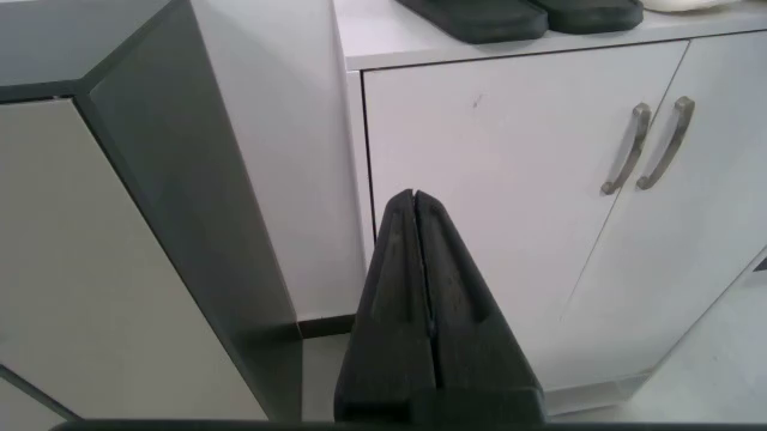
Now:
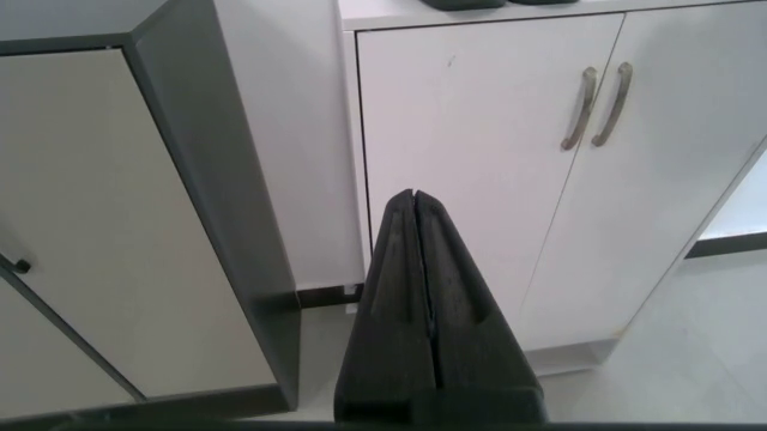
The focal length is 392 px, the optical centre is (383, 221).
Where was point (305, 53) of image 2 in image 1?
[304, 76]
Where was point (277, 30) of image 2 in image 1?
[272, 52]
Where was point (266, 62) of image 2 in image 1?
[261, 87]
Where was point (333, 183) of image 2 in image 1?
[338, 213]
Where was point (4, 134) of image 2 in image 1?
out of view
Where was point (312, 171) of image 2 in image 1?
[314, 201]
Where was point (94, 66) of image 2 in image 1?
[37, 124]
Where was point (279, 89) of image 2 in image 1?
[277, 115]
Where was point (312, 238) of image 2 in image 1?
[315, 269]
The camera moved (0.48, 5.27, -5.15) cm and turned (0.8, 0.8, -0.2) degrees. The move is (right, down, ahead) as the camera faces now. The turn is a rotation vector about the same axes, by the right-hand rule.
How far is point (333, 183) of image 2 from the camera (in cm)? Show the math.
Same point in image 1: (338, 213)
Lens distortion: small
Without the rotation = (338, 213) rotated by (-0.8, -0.8, 0.2) degrees = (332, 218)
Shift in y = 218 − 183 = 35 px
Pixels from centre = 218 − 221 = -3 px
Depth = (focal length × move down − pixels from centre × move ahead) ÷ shift = (392 × 5.27 − (-3) × (-5.15)) ÷ 35 = (2065.84 − 15.45) ÷ 35 = 2050.39 ÷ 35 = 58.6 cm
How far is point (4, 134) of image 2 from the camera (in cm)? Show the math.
Same point in image 1: out of view, so can't triangulate
Depth ≈ 26.6 cm
